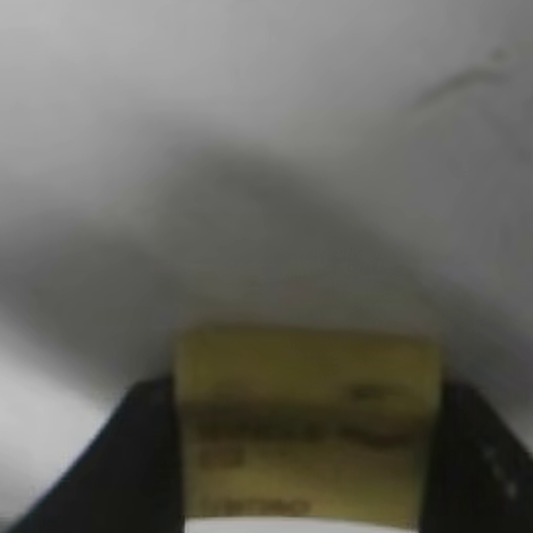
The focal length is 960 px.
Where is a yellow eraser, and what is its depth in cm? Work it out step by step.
Pixel: (305, 423)
Edges: (302, 515), (311, 330)
Size in the image = sqrt((311 - 302)^2 + (515 - 330)^2) = 185 px
Actual size: about 2.3 cm
Distance = focal length * actual size / size in the image = 960 * 2.3 / 185 = 11.9 cm
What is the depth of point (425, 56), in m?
0.097
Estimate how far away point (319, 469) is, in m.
0.115
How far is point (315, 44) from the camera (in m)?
0.096
